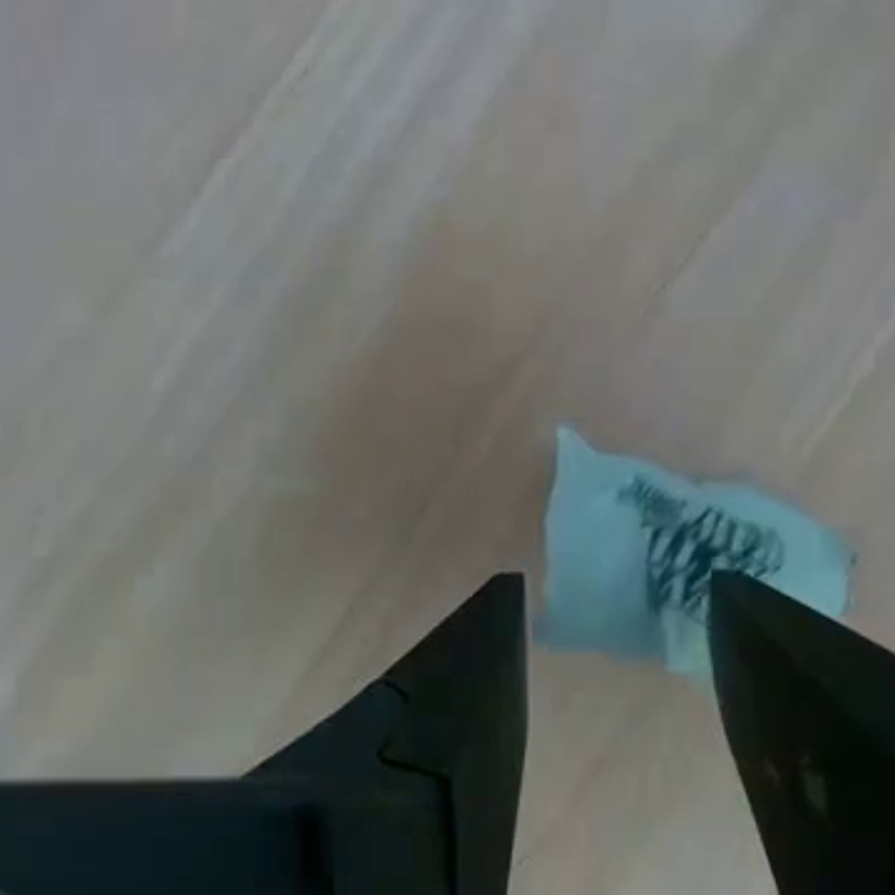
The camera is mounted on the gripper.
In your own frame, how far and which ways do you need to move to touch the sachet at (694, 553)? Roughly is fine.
right: 1 centimeter, up: 0 centimeters, forward: 0 centimeters

